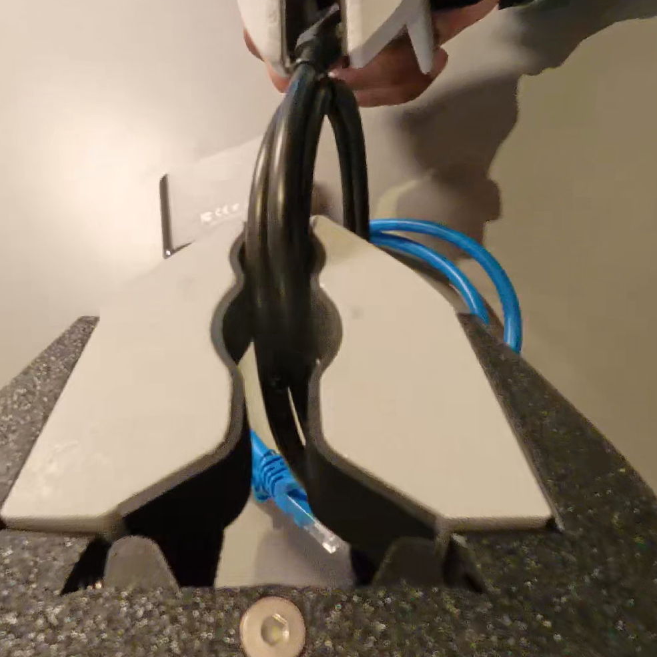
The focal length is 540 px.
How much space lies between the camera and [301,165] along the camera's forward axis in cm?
10.9

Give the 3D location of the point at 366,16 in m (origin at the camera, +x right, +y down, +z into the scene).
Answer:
(0.009, -0.082, 0.133)

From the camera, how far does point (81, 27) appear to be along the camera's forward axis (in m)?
0.363

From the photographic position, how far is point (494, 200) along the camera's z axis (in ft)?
0.881

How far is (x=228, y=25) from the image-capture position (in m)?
0.346

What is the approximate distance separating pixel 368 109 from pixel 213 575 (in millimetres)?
246

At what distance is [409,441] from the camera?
76 mm

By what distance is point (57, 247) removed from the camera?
0.934 ft

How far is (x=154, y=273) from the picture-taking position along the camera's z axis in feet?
0.333

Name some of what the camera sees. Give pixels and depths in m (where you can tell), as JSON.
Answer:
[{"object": "blue cord", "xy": [493, 268]}, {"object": "black cord", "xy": [291, 181]}, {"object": "grey switch", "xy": [205, 209], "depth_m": 0.254}]

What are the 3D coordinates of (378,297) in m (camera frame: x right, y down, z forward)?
(0.009, -0.007, 0.101)

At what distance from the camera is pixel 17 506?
0.209 ft
